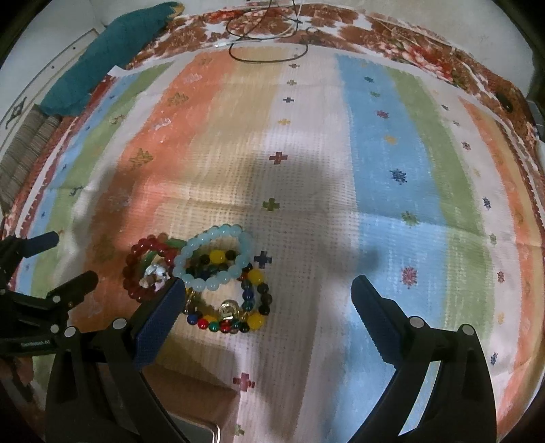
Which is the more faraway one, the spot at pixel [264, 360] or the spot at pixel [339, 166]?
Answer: The spot at pixel [339, 166]
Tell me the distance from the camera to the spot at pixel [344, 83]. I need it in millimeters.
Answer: 280 mm
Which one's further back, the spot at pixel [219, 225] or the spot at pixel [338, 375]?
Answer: The spot at pixel [219, 225]
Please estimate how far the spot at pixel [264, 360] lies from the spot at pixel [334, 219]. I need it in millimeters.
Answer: 140 mm
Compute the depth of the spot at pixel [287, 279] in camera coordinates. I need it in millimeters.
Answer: 174 mm
